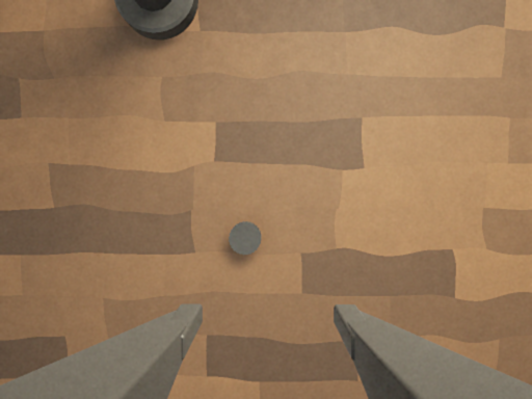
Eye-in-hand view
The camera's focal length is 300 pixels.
**Question:** am I lined up on the cap to within 0.041 m
(Y/N)
**Answer:** Y.

**Question:** What vertical correction in the tool frame aligns the tool tip with pixel column 297, row 83?
**Answer:** Up: 0.173 m.

**Question:** Which of pixel column 297, row 246 and pixel column 425, row 292 is closer to the fingertips of the robot arm?
**Answer:** Pixel column 297, row 246.

**Question:** The cap: how far in front of the fingers, along the direction the hand points?
**Answer:** 0.221 m.

**Question:** Teleop check — nudging the hand 0.4 m forward, would it still be short of pixel column 297, row 83? (Y/N)
**Answer:** N.

**Question:** what sideways move puts the gripper in line with pixel column 297, row 83?
**Answer:** Right: 0.034 m.

